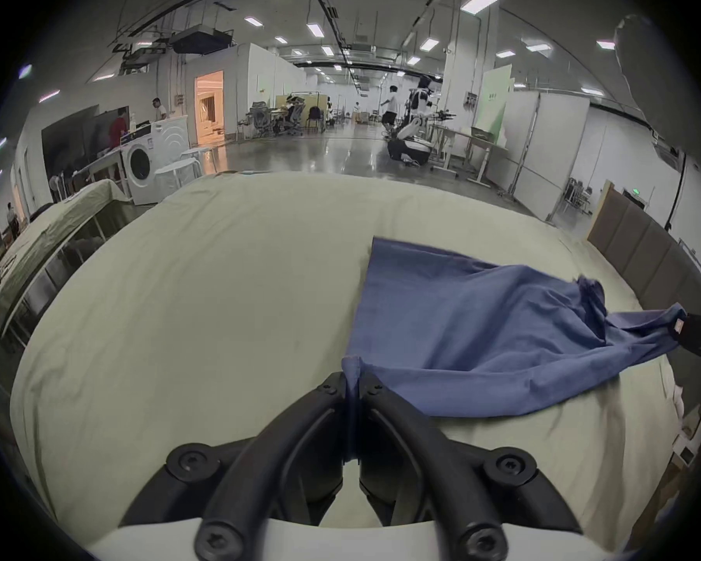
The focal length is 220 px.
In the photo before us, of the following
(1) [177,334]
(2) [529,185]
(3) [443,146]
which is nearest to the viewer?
(1) [177,334]

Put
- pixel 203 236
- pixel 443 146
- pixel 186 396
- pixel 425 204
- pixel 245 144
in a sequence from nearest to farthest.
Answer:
pixel 186 396
pixel 203 236
pixel 425 204
pixel 443 146
pixel 245 144

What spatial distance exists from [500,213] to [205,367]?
961 millimetres

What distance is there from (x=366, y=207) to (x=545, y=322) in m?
0.458

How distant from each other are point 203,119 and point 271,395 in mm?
7727

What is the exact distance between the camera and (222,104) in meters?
4.229

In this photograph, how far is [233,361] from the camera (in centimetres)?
21.1

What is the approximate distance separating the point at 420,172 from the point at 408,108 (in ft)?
3.889

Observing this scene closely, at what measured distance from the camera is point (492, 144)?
8.004 feet

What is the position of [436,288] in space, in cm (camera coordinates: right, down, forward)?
(12.2, 1.1, 29.9)

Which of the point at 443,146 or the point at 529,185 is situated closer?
the point at 529,185

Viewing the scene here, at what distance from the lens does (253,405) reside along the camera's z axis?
0.587 ft

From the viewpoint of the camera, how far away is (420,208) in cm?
57.9

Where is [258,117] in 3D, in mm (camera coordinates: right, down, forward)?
(-2370, -4174, 4348)

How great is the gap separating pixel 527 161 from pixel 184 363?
3767mm

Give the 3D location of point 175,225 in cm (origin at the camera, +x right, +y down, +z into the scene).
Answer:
(-44.1, -13.7, 43.2)

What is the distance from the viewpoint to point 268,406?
18.1cm

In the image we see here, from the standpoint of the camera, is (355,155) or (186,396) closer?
(186,396)

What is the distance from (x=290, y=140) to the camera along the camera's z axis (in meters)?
4.545

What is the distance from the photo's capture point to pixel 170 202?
1.798 feet

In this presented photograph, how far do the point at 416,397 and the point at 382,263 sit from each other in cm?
21.0

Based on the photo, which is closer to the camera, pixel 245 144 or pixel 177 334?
pixel 177 334

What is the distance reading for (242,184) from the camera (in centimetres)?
64.2
